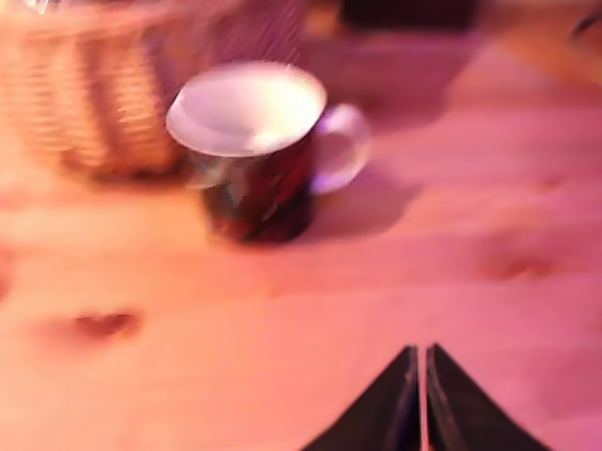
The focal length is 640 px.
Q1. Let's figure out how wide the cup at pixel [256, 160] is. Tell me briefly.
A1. 9.8 cm or so.

